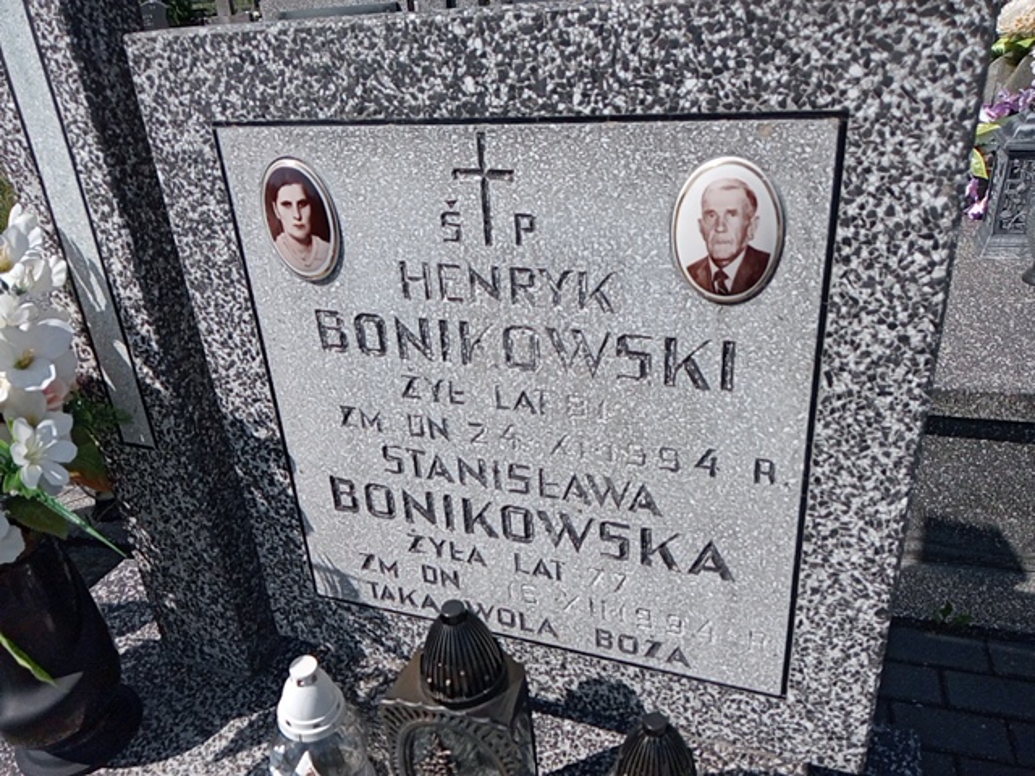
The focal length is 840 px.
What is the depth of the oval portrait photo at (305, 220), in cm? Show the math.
Endpoints: (281, 159), (322, 281)
True size ≈ 11.4 cm
Size in pixels = √((322 − 281)² + (281 − 159)²) = 129 px
Depth = focal length × true size / size in pixels = 840 × 11.4 / 129 = 74.2 cm
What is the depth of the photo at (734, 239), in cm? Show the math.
Endpoints: (727, 156), (727, 304)
True size ≈ 10.7 cm
Size in pixels = 304 − 156 = 148 px
Depth = focal length × true size / size in pixels = 840 × 10.7 / 148 = 60.7 cm
